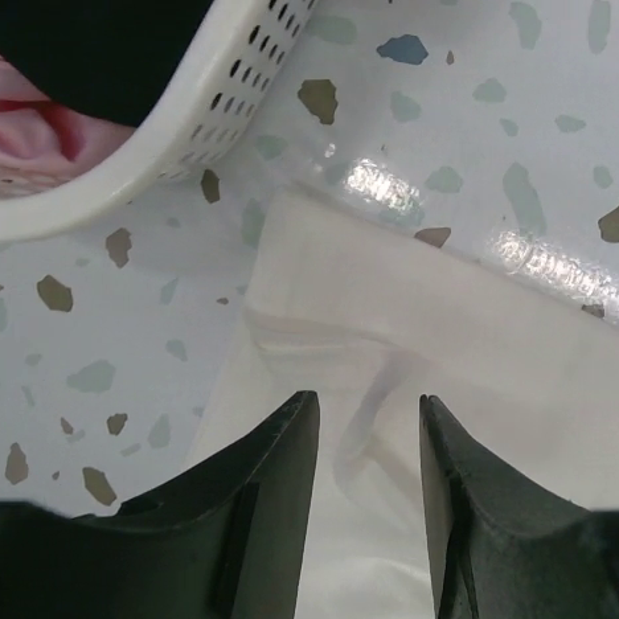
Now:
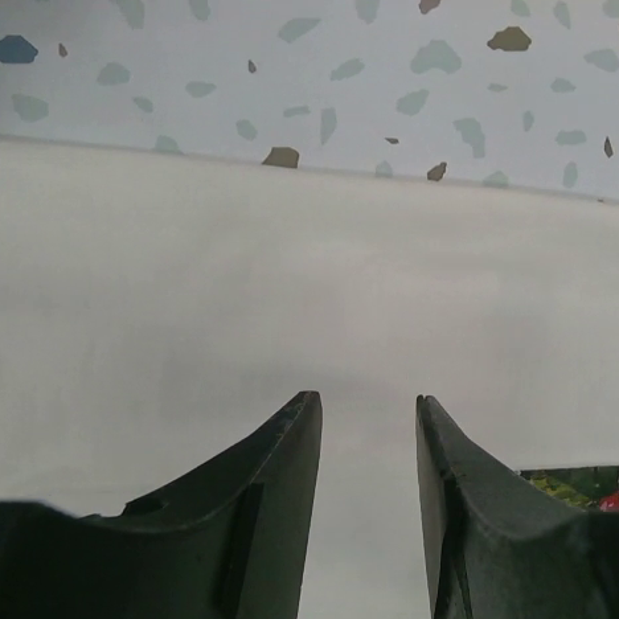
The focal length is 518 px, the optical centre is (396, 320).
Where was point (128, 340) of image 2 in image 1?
[424, 350]
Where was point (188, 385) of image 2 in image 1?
[464, 407]
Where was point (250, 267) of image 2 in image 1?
[559, 315]
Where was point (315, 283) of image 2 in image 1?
[618, 349]
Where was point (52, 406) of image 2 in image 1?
[340, 387]
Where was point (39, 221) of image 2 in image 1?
[379, 217]
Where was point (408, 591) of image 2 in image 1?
out of view
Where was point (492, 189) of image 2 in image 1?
out of view
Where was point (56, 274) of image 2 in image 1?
[379, 270]
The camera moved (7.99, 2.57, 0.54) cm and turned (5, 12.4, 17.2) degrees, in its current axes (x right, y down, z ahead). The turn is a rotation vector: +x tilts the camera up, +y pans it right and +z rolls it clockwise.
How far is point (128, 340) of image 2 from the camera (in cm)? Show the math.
Same point in image 1: (424, 350)
Lens distortion: small
Corrected for the turn = (424, 350) rotated by (-5, -12.4, -17.2) degrees = (327, 403)
Shift in x = 327 - 128 = 199 px
Pixels from centre = 327 - 396 = -69 px
Depth = (focal length * move right - pixels from centre * move ahead) / shift = (518 * 7.99 - (-69) * 0.54) / 199 = (4138.82 - (-37.26)) / 199 = 4176.08 / 199 = 21.0 cm
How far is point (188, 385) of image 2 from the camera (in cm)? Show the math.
Same point in image 1: (464, 407)
Lens distortion: small
Corrected for the turn = (464, 407) rotated by (-5, -12.4, -17.2) degrees = (383, 445)
Shift in x = 383 - 188 = 195 px
Pixels from centre = 383 - 396 = -13 px
Depth = (focal length * move right - pixels from centre * move ahead) / shift = (518 * 7.99 - (-13) * 0.54) / 195 = (4138.82 - (-7.02)) / 195 = 4145.84 / 195 = 21.3 cm
